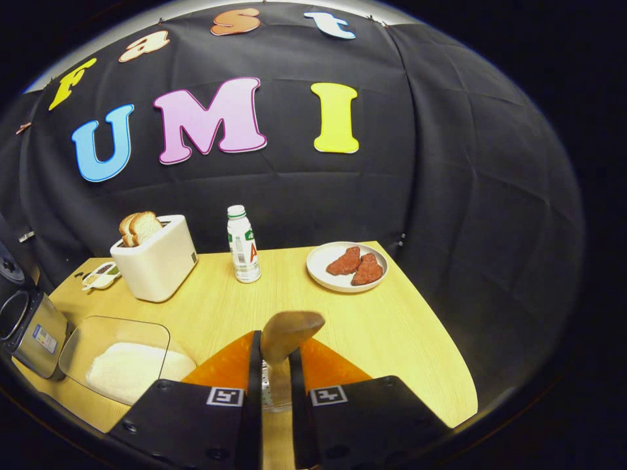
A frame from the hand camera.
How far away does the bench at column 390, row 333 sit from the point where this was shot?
32.7 cm
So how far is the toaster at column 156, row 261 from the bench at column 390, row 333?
50.6 cm
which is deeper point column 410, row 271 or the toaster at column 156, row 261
Point column 410, row 271
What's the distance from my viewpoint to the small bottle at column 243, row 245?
43.9 cm
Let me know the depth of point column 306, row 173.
67.8 cm
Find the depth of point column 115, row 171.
45.4 cm
